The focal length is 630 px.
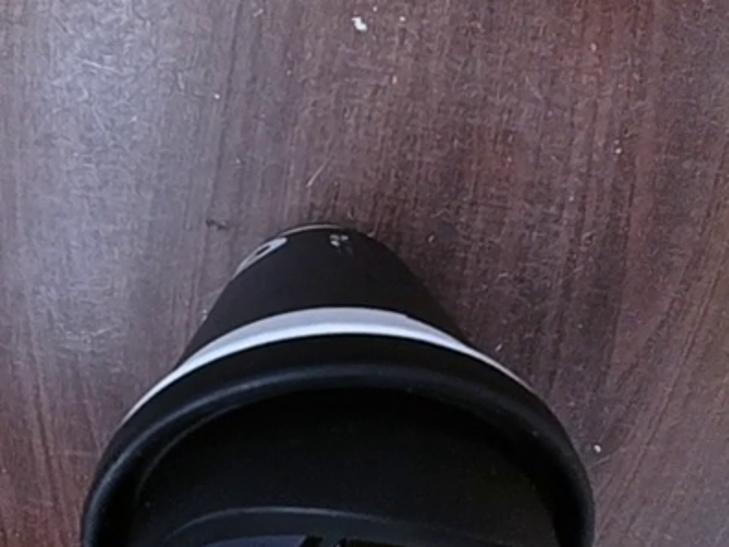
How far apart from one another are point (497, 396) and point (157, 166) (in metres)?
0.14

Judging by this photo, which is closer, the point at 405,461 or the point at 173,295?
the point at 405,461

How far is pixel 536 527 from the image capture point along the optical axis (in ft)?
0.26

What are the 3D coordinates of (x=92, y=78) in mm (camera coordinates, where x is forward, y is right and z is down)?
(174, -84, -61)

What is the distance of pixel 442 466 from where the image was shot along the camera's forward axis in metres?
0.08

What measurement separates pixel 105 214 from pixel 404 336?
0.14m

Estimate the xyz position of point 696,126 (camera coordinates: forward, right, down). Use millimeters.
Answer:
(192, 116, -50)

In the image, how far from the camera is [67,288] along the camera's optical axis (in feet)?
0.65

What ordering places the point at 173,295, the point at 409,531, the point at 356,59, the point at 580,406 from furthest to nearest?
the point at 580,406 > the point at 173,295 > the point at 356,59 > the point at 409,531

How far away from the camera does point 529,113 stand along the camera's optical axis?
188mm

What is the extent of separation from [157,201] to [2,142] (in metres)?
0.06

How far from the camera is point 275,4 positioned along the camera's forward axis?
172 mm

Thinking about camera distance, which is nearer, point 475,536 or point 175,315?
point 475,536

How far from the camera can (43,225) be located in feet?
0.62

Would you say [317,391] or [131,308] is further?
[131,308]

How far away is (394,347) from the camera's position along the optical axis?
8.4cm

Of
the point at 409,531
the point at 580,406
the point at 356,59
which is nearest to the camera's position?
the point at 409,531

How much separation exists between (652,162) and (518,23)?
0.218 feet

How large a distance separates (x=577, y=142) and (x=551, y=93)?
18 millimetres

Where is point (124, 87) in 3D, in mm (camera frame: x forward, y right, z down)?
(176, -73, -57)

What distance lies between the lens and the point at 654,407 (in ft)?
0.75

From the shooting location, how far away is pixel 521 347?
215mm

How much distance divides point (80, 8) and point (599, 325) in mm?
205
